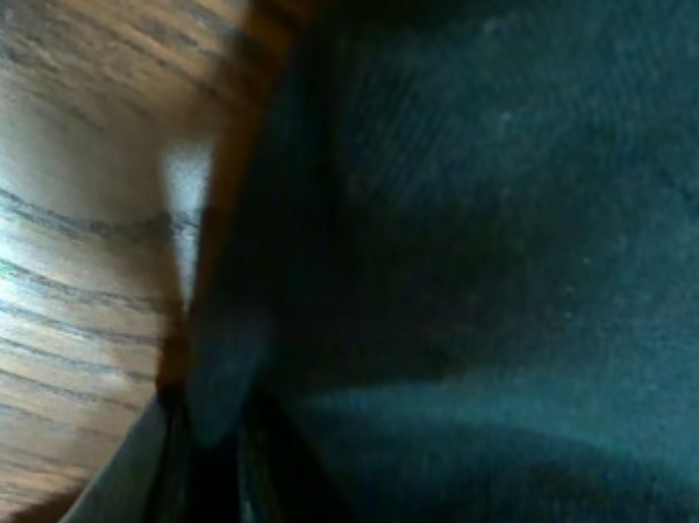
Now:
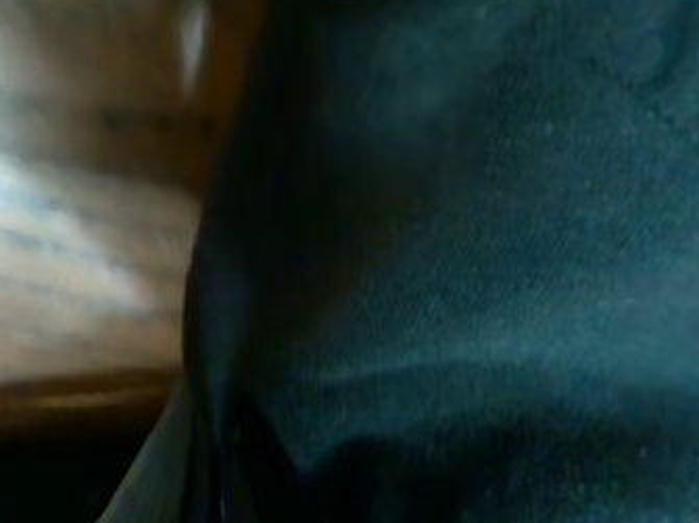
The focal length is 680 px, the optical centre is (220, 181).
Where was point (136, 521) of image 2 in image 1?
on the gripper
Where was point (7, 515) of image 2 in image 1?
out of view
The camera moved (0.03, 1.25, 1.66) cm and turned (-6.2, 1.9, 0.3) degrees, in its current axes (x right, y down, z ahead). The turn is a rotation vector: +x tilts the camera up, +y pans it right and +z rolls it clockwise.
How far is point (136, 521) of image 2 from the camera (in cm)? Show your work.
In image 1: it moves with the camera, so can't triangulate
Estimated depth ≈ 5.9 cm
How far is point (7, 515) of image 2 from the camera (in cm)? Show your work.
In image 1: out of view, so can't triangulate
Estimated depth ≈ 11.9 cm
